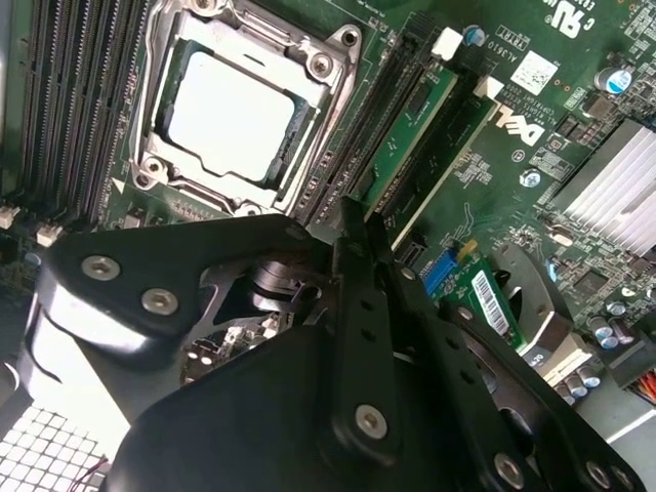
From where this photo was taken, how far away is point [15, 378] in centimetres? Answer in a sentence.
From the lens, point [15, 378] is about 20.3cm away.
What's nearer the camera in this picture, the held stick at [436, 155] or point [344, 286]? Answer in a sentence.
Of the held stick at [436, 155] and point [344, 286], the one in front from the camera's view is point [344, 286].
What is the true 3D distance from point [15, 378] to the held stick at [436, 155] in centimetres? Answer in a sentence.
The distance of point [15, 378] from the held stick at [436, 155] is about 22.9cm.
How far off is point [630, 256] from whoever took this picture in centimetres? Answer in a sentence.
The range from the camera to point [630, 256] is 18.6cm.
Please verify whether the lens is less than 30cm from point [331, 83]. Answer yes or no.
Yes.
How far does the camera sit from point [50, 33] in centimetres? Answer in a sentence.
Looking through the camera, point [50, 33] is about 15.4cm away.
I want to know how far point [409, 120] is from the camera. [centimetres] Answer in a sentence.
The distance from the camera to point [409, 120] comes out to 15.4cm.
What distance is point [507, 79] from the camera at in centimetres? Answer in a sentence.
The camera is separated from point [507, 79] by 15.3cm.
